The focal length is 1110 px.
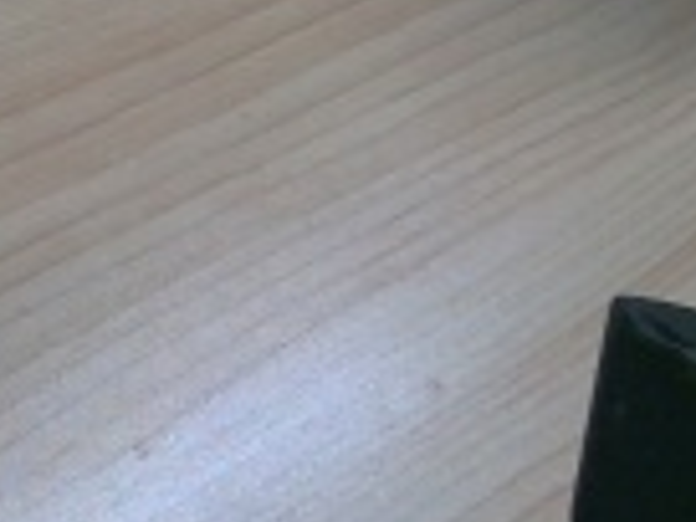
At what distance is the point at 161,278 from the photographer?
0.21 metres

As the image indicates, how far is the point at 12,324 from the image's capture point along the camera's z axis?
0.627 ft

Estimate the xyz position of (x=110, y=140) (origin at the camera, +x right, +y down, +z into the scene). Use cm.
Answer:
(-4.8, -2.5, 22.5)

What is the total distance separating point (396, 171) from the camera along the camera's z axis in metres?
0.24

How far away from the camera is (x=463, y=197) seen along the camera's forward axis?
0.24m

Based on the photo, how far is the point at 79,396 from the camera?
18.6cm

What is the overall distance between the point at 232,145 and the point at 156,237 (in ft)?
0.10

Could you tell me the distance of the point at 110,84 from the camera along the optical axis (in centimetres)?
23.5

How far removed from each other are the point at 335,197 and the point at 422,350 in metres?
0.04

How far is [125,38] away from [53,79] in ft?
0.07

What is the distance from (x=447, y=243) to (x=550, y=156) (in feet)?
0.12

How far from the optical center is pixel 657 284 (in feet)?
0.79

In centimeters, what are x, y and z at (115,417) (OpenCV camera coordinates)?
(-3.9, 2.6, 18.5)

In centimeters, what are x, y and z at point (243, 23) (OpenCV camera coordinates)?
(-2.5, -5.3, 25.8)

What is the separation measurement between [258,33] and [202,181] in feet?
0.16

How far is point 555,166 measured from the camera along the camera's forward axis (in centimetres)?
25.4

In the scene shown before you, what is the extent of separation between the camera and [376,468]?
19.4 cm

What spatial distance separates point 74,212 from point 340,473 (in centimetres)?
7.1
